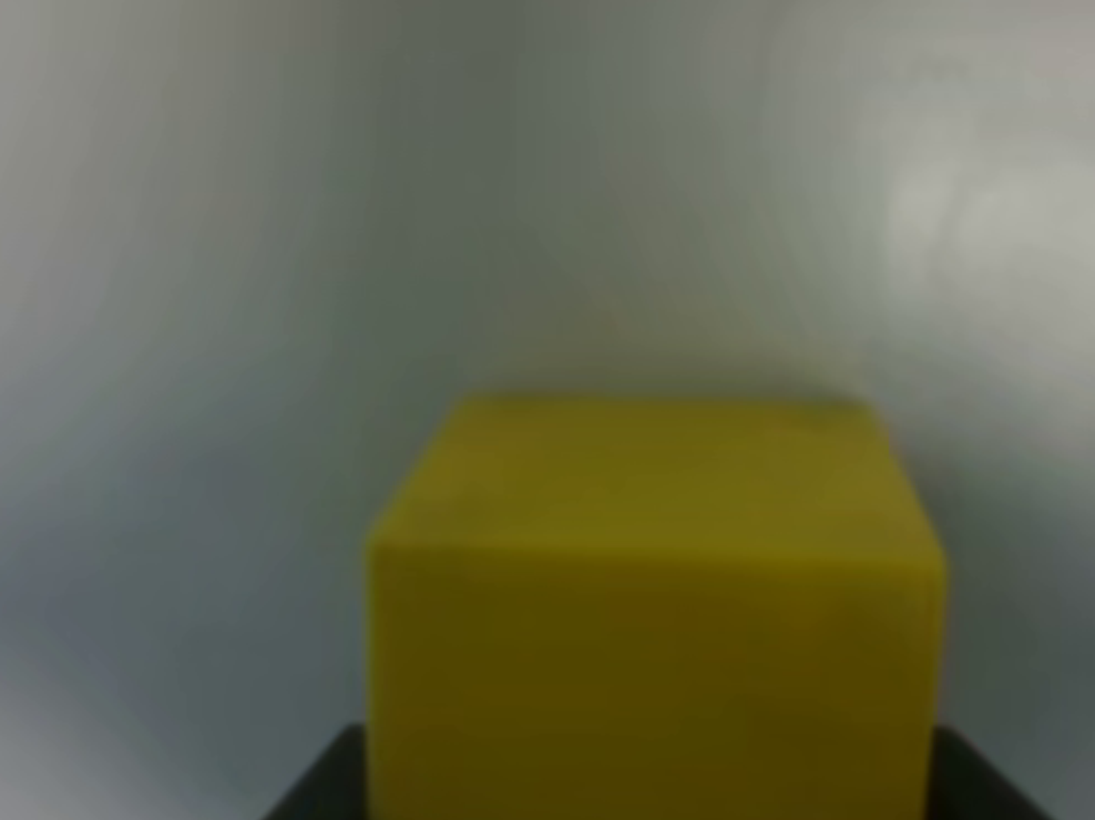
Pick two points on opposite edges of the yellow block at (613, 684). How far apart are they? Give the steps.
True size ≈ 4.1 cm
Endpoints: (371, 684), (936, 684)
Apparent size = 936 - 371 = 565 px
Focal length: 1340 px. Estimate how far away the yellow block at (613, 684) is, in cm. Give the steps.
Distance = focal length × true size / apparent size = 1340 × 4.1 / 565 = 9.7 cm
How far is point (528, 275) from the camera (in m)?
0.13
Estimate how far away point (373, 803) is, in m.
0.10
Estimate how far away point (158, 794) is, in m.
0.15
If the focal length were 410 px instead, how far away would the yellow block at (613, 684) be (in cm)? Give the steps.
Distance = focal length × true size / apparent size = 410 × 4.1 / 565 = 3.0 cm
